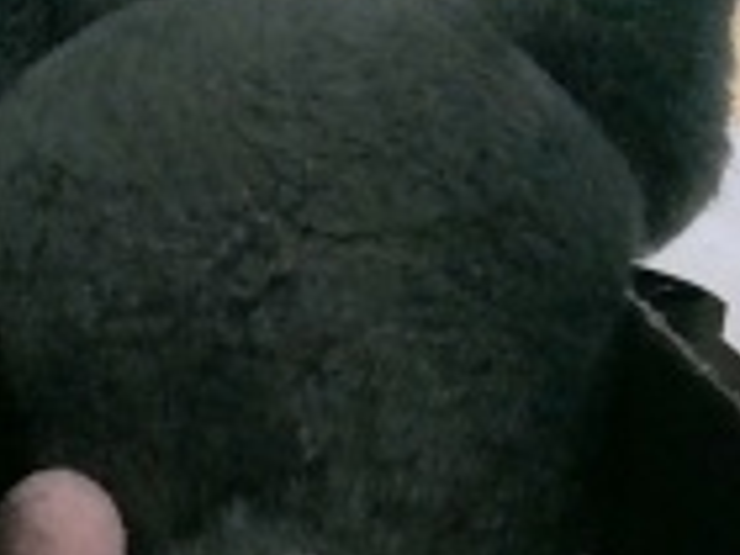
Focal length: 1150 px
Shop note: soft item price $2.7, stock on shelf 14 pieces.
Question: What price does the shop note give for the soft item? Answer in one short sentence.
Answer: The soft item costs $2.7.

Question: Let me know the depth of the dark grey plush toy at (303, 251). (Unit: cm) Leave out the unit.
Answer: 7.5

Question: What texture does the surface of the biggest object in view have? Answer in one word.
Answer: Fuzzy

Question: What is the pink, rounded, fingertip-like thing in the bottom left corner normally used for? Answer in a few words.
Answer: Touching and gripping things

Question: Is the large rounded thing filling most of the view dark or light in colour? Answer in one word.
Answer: Dark

